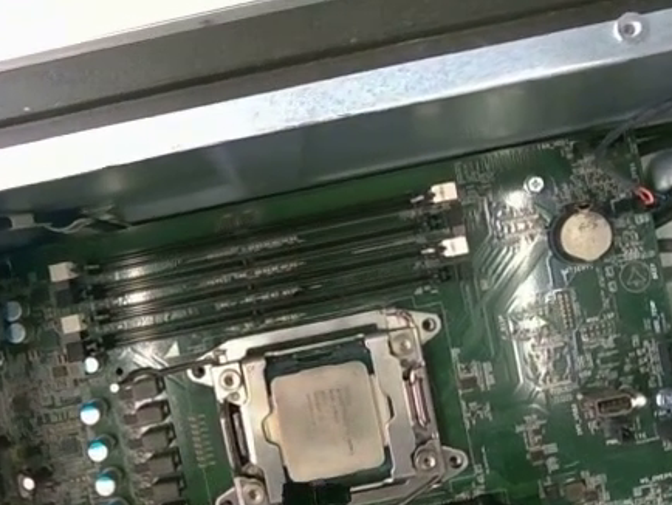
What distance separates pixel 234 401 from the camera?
0.789 ft

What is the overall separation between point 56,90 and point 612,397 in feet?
0.73

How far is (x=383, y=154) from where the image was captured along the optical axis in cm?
21.0

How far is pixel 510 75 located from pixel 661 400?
203mm

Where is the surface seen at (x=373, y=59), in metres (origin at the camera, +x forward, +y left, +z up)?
(0.100, -0.006, 0.031)

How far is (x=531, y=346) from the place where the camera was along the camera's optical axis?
0.829 ft

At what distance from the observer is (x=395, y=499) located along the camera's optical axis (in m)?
0.24

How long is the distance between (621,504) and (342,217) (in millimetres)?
161

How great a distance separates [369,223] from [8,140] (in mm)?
165

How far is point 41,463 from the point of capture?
0.24 meters

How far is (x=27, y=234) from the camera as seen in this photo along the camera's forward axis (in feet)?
0.71

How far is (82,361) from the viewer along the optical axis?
23.7 cm

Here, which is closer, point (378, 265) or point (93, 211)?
point (93, 211)

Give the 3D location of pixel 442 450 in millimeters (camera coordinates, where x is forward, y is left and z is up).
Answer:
(246, -42, -79)

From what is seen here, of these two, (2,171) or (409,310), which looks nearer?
(2,171)

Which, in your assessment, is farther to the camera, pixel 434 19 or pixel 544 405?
pixel 544 405

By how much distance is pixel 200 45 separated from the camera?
9.7cm

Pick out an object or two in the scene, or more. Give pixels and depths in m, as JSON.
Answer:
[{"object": "case wall", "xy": [248, 95], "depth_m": 0.098}]
